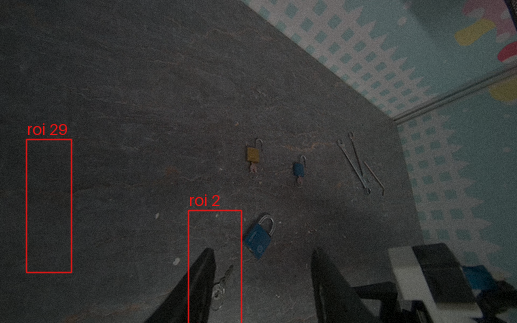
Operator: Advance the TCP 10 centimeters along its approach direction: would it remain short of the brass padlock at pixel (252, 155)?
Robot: Yep.
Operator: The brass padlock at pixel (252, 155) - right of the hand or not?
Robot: Nope.
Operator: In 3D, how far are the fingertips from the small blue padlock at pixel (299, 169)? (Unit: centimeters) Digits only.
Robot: 30
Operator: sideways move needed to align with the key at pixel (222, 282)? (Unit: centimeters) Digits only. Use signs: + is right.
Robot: -5
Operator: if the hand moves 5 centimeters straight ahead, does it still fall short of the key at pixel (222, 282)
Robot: Yep.
